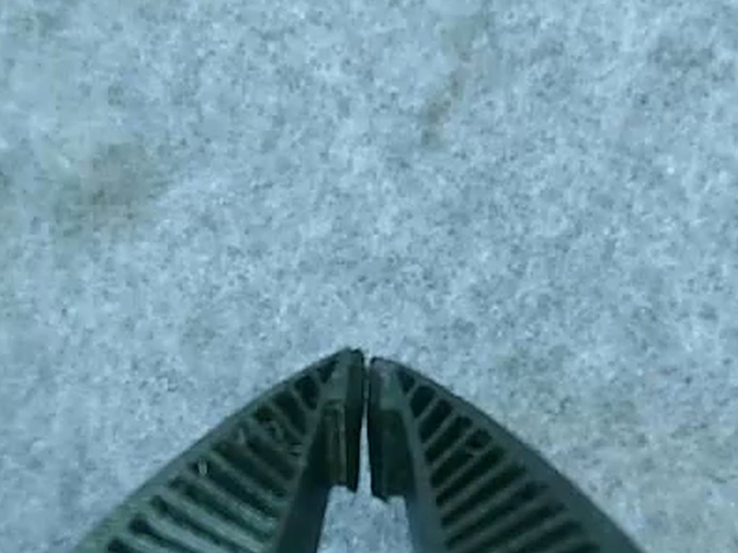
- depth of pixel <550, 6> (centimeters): 14
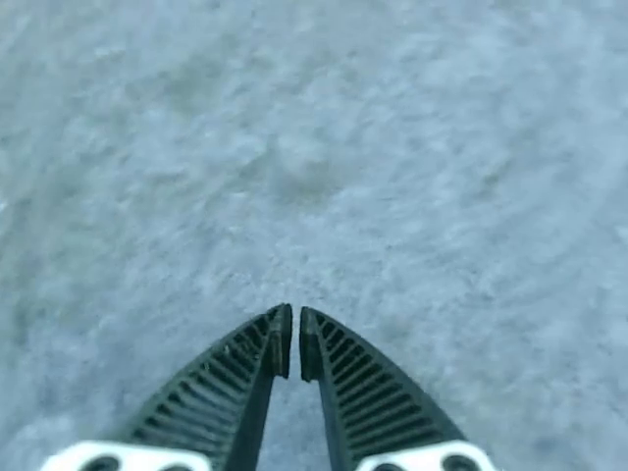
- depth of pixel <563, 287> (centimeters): 13
